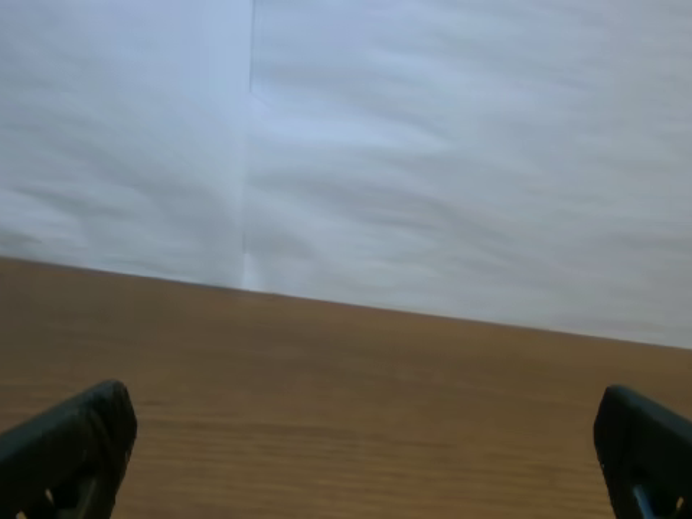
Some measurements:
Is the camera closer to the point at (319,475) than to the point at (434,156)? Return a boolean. true
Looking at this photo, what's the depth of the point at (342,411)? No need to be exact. 461 millimeters.
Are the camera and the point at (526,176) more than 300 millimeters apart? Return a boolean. true
